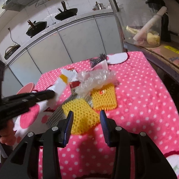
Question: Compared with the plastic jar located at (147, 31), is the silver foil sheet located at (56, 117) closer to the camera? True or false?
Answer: true

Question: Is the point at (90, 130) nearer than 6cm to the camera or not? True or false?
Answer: false

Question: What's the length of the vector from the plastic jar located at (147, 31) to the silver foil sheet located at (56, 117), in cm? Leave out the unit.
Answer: 49.2

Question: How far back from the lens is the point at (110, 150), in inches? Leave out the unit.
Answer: 4.4

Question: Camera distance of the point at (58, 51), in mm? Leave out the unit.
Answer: 785

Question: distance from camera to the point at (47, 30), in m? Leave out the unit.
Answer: 0.606

